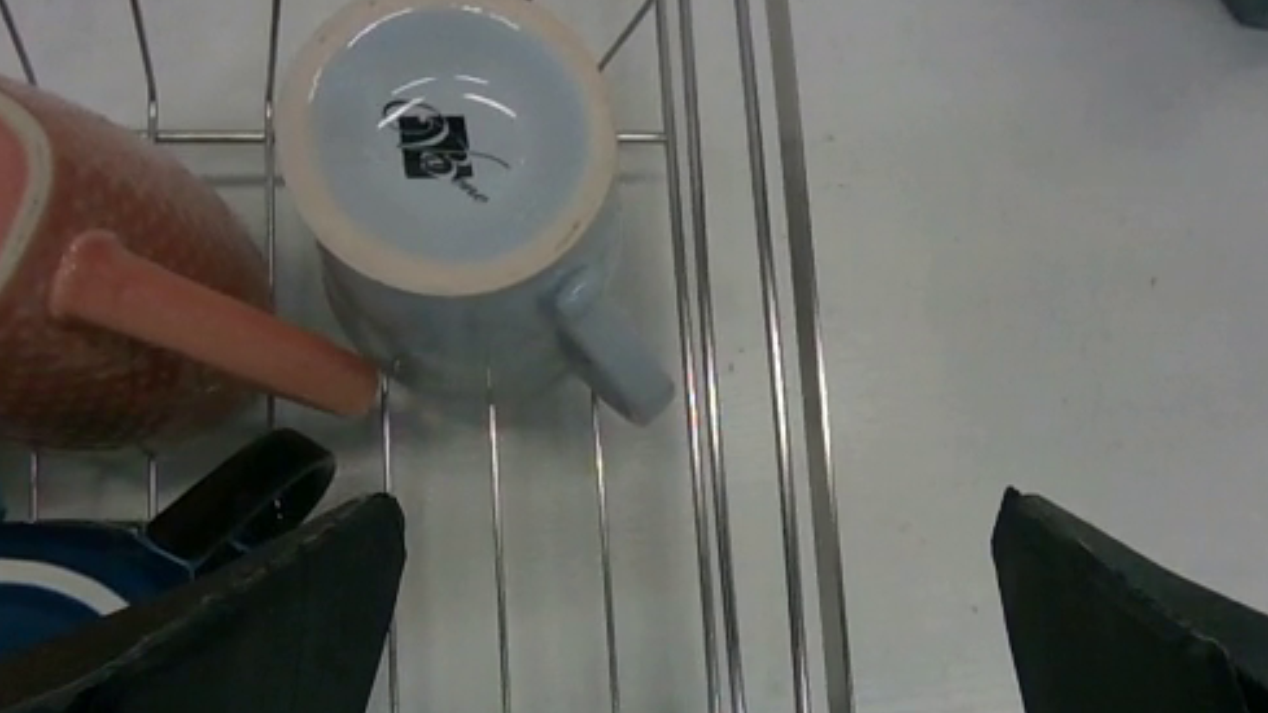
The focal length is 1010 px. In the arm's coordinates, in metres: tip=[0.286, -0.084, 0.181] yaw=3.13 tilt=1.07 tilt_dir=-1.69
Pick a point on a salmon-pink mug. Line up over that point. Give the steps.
Salmon-pink mug: pixel (55, 268)
Going straight down, the gripper lands at: (602, 600)
Gap right in the image ≈ -0.109 m
Gap up in the image ≈ 0.054 m
Image right, in the arm's axes = (cos(yaw), sin(yaw)) = (cos(3.13), sin(3.13)) = (-1.000, 0.012)
Image up, in the arm's axes = (-sin(yaw), cos(yaw)) = (-0.012, -1.000)
Move = gap right × image right + gap up × image up = -0.109 × (-1.000, 0.012) + 0.054 × (-0.012, -1.000) = (0.108, -0.055) m
Goal = tip + move = (0.286, -0.084) + (0.108, -0.055) = (0.394, -0.139) m
Distance to move = √(0.108² + (-0.055)²) = 0.121 m
Lined up before moving (within 0.02 m)? 0.121 ≥ 0.02, so no
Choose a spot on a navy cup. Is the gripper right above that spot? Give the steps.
Navy cup: pixel (3, 576)
Going straight down, the gripper lands at: (602, 600)
Gap right in the image ≈ -0.117 m
Gap up in the image ≈ 0.001 m
Image right, in the arm's axes = (cos(yaw), sin(yaw)) = (cos(3.13), sin(3.13)) = (-1.000, 0.012)
Image up, in the arm's axes = (-sin(yaw), cos(yaw)) = (-0.012, -1.000)
Move = gap right × image right + gap up × image up = -0.117 × (-1.000, 0.012) + 0.001 × (-0.012, -1.000) = (0.117, -0.002) m
Goal = tip + move = (0.286, -0.084) + (0.117, -0.002) = (0.403, -0.086) m
Distance to move = √(0.117² + (-0.002)²) = 0.117 m
Lined up (within 0.02 m)? 0.117 ≥ 0.02, so no
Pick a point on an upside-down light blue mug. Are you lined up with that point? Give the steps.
Upside-down light blue mug: pixel (455, 187)
Going straight down, the gripper lands at: (602, 600)
Gap right in the image ≈ -0.041 m
Gap up in the image ≈ 0.079 m
Image right, in the arm's axes = (cos(yaw), sin(yaw)) = (cos(3.13), sin(3.13)) = (-1.000, 0.012)
Image up, in the arm's axes = (-sin(yaw), cos(yaw)) = (-0.012, -1.000)
Move = gap right × image right + gap up × image up = -0.041 × (-1.000, 0.012) + 0.079 × (-0.012, -1.000) = (0.040, -0.079) m
Goal = tip + move = (0.286, -0.084) + (0.040, -0.079) = (0.326, -0.163) m
Distance to move = √(0.040² + (-0.079)²) = 0.089 m
Lined up (within 0.02 m)? 0.089 ≥ 0.02, so no
